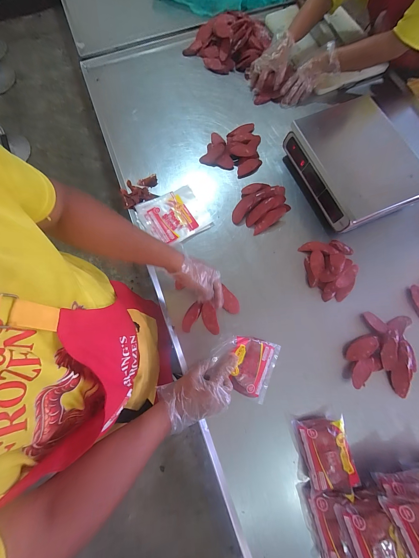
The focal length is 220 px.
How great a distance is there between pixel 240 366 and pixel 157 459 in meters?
1.058

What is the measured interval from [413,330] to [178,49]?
4.218 feet

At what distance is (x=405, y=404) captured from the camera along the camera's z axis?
573 millimetres

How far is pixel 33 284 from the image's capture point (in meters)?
0.234

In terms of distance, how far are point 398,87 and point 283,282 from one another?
960mm

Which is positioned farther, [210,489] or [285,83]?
[210,489]

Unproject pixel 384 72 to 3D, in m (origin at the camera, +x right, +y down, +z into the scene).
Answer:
(0.659, -0.777, 0.839)

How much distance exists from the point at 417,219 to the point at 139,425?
0.955 m

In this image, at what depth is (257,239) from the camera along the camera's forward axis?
2.252 ft

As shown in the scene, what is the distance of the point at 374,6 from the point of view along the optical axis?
77.4 cm

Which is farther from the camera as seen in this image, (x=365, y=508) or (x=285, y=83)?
(x=285, y=83)

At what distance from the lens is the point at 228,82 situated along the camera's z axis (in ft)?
2.767

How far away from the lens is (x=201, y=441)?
122.2cm

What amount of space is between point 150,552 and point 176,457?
1.311 feet

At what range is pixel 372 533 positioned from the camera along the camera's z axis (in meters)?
0.438

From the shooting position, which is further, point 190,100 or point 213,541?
point 213,541

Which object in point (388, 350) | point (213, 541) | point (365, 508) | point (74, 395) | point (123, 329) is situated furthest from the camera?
point (213, 541)

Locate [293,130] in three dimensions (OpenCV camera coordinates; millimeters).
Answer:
(255, -453, 681)

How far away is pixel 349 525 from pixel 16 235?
758 mm

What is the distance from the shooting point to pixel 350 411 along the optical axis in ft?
1.886

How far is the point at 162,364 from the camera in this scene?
0.775m

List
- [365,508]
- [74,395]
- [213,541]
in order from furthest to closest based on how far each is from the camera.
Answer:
[213,541] > [365,508] > [74,395]

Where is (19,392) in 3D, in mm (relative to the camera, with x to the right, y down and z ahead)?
(-188, 112, 221)
